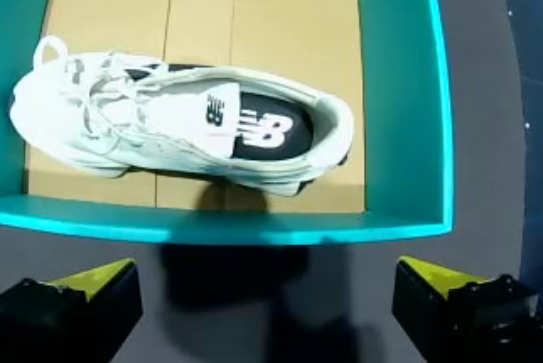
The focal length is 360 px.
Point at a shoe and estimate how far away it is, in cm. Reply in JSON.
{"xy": [103, 112], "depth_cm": 23.9}
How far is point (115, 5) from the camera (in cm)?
33.5
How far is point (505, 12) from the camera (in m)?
0.446
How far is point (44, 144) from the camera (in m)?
0.244
